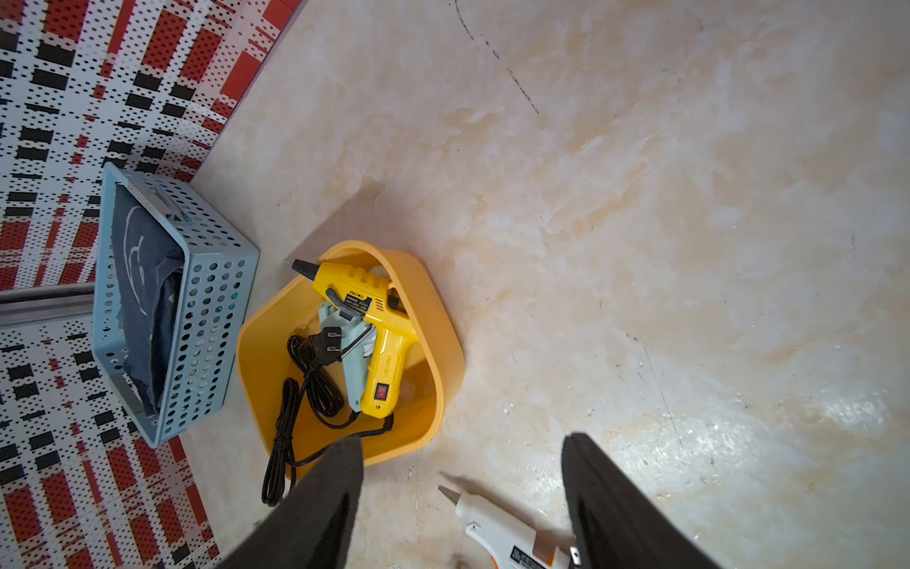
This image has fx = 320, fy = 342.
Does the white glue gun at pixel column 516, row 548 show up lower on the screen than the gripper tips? yes
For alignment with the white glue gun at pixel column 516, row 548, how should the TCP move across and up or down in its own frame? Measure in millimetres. right: 51mm; down: 230mm
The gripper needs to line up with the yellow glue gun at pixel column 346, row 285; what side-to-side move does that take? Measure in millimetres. left: 93mm
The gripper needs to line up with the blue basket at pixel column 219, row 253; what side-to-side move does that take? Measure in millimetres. left: 274mm
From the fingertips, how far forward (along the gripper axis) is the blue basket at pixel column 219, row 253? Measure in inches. 10.8in
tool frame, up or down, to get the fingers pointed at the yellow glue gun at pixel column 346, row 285 down
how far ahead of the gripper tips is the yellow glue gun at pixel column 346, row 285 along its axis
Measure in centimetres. 17.0cm
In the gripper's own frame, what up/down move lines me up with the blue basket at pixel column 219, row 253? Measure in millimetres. down: 49mm
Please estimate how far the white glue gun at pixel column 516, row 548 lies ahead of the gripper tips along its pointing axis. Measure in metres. 0.089m
